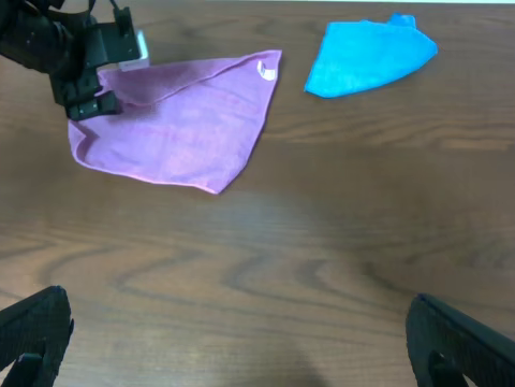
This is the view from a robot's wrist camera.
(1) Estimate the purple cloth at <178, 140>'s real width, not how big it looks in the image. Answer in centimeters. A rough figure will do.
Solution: about 30 centimetres
